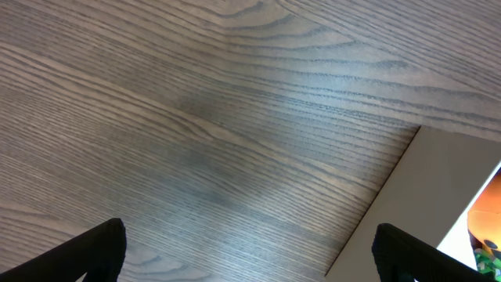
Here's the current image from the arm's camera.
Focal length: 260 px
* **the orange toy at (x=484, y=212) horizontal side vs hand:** right
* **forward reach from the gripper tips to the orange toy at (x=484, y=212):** 9.1 centimetres
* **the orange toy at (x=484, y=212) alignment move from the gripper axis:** right 19.4 centimetres and down 7.2 centimetres
